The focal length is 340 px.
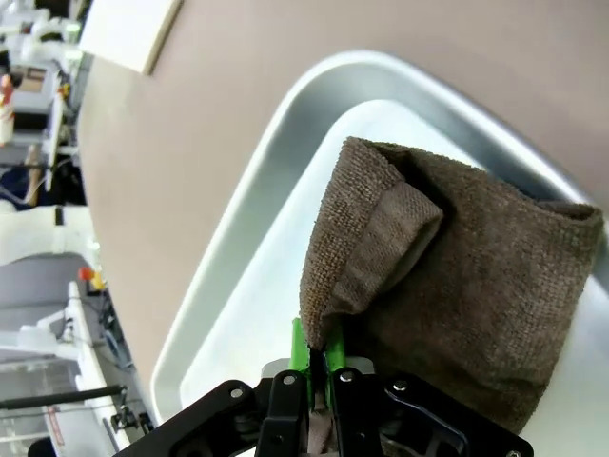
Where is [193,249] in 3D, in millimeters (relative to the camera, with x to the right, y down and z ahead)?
(-92, 12, 282)

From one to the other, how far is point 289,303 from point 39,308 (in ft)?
12.008

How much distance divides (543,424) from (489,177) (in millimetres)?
103

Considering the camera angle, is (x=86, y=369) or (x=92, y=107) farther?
(x=86, y=369)

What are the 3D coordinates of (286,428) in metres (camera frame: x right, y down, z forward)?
(-0.004, 0.048, 0.079)

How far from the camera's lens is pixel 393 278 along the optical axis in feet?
0.376

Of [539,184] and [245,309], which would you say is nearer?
[539,184]

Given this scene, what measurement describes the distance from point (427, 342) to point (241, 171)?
0.553 ft

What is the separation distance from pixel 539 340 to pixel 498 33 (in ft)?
0.406

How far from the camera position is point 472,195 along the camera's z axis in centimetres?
10.2

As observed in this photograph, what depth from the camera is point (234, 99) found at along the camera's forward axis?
0.793 ft

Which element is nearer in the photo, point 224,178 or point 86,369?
point 224,178

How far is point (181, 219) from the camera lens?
0.298 metres

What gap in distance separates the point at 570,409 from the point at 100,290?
111.0 cm

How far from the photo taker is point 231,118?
24.3 centimetres

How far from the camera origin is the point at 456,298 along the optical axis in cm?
11.0

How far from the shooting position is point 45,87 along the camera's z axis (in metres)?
2.112

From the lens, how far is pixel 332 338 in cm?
12.1

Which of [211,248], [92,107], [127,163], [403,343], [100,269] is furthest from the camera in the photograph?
[100,269]

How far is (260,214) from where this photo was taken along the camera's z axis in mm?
201

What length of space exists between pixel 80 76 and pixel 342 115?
2.092m

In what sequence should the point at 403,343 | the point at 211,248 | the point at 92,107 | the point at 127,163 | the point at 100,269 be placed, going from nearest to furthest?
the point at 403,343
the point at 211,248
the point at 127,163
the point at 92,107
the point at 100,269

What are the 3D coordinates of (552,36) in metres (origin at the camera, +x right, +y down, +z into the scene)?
(0.102, -0.082, 0.099)
